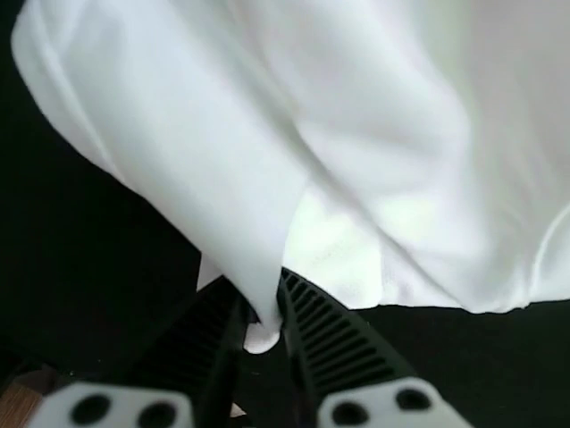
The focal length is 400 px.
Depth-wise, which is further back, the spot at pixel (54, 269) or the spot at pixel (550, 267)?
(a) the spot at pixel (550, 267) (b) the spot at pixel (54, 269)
(b)
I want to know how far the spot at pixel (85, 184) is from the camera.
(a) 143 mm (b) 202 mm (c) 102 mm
(a)
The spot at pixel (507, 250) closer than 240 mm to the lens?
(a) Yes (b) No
(a)
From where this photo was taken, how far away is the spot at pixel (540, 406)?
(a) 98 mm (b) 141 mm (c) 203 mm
(c)
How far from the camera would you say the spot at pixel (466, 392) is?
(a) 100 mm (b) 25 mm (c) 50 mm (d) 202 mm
(d)
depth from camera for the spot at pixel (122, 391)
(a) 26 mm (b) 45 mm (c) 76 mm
(c)
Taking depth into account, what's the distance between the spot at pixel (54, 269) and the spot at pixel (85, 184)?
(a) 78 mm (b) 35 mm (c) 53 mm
(c)
